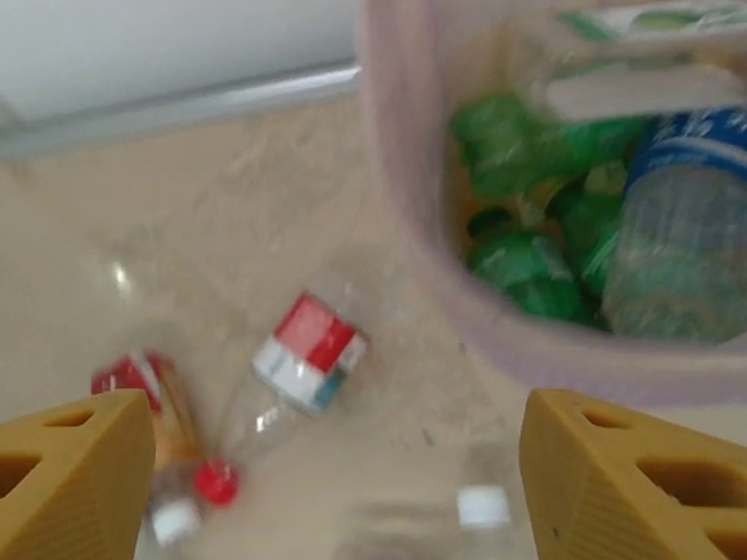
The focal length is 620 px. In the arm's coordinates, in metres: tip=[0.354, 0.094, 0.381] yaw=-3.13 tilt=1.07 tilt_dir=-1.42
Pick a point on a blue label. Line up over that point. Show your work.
Blue label: at (730, 142)
Spot straight below the gripper: (481, 557)
Error right in the picture ≈ 0.146 m
Error up in the picture ≈ 0.158 m
Picture right, in the arm's axes = (cos(yaw), sin(yaw)) = (cos(-3.13), sin(-3.13)) = (-1.000, -0.012)
Picture up, in the arm's axes = (-sin(yaw), cos(yaw)) = (0.012, -1.000)
Move = error right × picture right + error up × picture up = 0.146 × (-1.000, -0.012) + 0.158 × (0.012, -1.000) = (-0.144, -0.160) m
Goal = tip + move = (0.354, 0.094) + (-0.144, -0.160) = (0.210, -0.066) m
Length of the move = √((-0.144)² + (-0.160)²) = 0.215 m
Already lined up (within 0.02 m)? 0.215 ≥ 0.02, so no
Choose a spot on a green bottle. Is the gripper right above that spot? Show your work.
Green bottle: at (519, 261)
Spot straight below the gripper: (481, 557)
Error right in the picture ≈ 0.047 m
Error up in the picture ≈ 0.147 m
Picture right, in the arm's axes = (cos(yaw), sin(yaw)) = (cos(-3.13), sin(-3.13)) = (-1.000, -0.012)
Picture up, in the arm's axes = (-sin(yaw), cos(yaw)) = (0.012, -1.000)
Move = error right × picture right + error up × picture up = 0.047 × (-1.000, -0.012) + 0.147 × (0.012, -1.000) = (-0.045, -0.148) m
Goal = tip + move = (0.354, 0.094) + (-0.045, -0.148) = (0.309, -0.054) m
Length of the move = √((-0.045)² + (-0.148)²) = 0.155 m
Lined up (within 0.02 m)? 0.155 ≥ 0.02, so no
